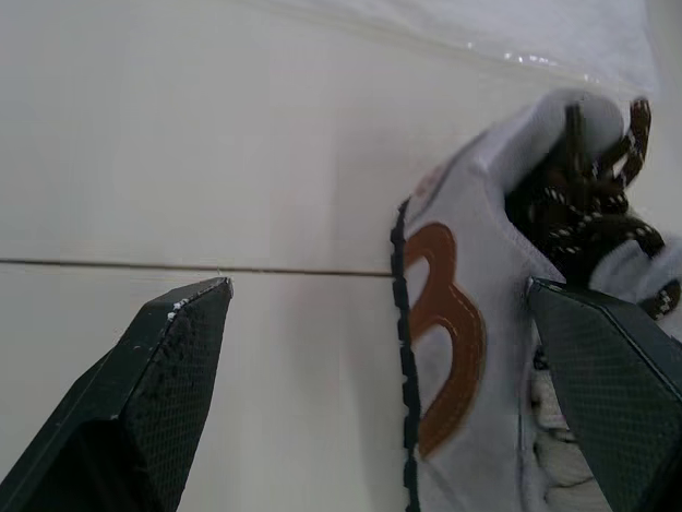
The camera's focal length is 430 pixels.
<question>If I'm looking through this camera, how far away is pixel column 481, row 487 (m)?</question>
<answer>approximately 0.110 metres</answer>
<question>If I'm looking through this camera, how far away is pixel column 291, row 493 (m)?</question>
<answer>approximately 0.119 metres</answer>
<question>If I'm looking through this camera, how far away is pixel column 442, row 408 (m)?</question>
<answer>approximately 0.117 metres</answer>
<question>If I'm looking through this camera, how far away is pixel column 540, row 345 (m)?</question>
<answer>approximately 0.103 metres</answer>
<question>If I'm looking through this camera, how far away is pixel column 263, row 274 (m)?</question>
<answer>approximately 0.145 metres</answer>
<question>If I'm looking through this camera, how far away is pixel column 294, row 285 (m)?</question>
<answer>approximately 0.146 metres</answer>
